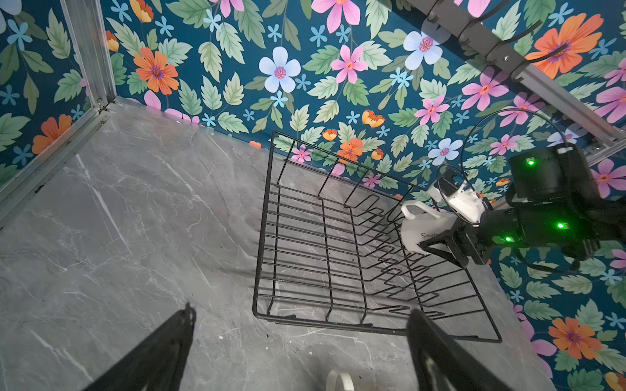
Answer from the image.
### depth of the tall cream mug at (423, 226)
43.9 centimeters

### Quick one: lateral offset from the jaws to the tall cream mug at (423, 226)?
right 25.2 centimeters

